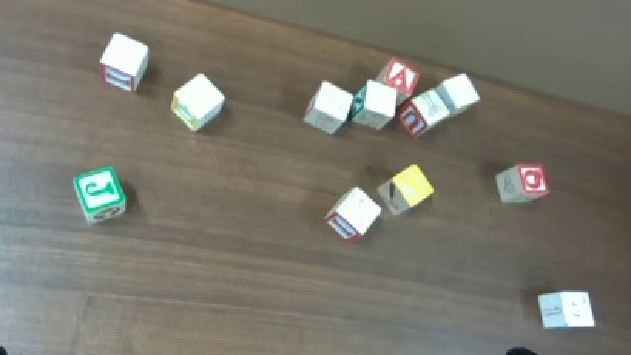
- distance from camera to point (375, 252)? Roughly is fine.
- 18 in.
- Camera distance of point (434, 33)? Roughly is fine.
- 20 in.
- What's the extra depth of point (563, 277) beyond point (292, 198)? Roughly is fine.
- 3 in.
